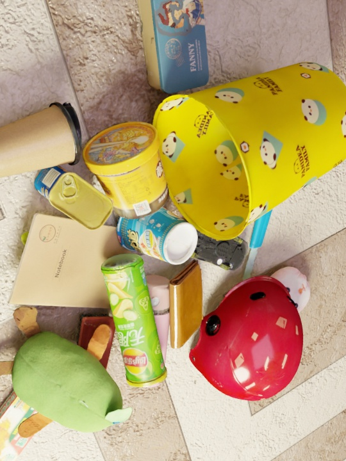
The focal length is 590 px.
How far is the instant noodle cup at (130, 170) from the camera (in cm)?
91.0
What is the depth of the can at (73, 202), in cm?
88.8
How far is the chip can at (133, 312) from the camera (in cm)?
97.8
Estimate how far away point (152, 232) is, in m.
0.91
